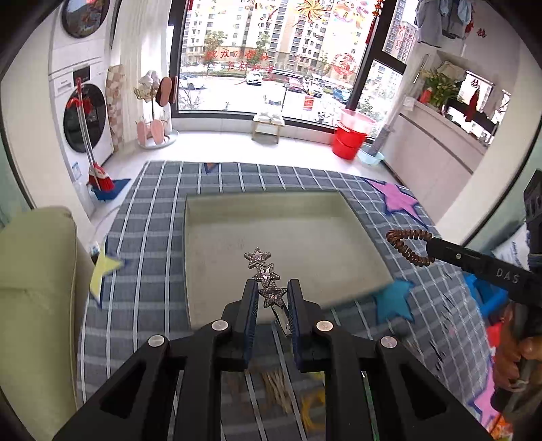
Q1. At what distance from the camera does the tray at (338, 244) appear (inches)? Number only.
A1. 13.6

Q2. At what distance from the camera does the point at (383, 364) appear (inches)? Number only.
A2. 2.0

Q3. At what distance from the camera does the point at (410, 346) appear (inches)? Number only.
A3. 9.3

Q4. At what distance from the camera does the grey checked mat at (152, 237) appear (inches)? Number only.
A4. 11.2

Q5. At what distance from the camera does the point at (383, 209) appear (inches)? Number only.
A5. 17.8

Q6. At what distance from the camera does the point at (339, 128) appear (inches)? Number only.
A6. 68.0

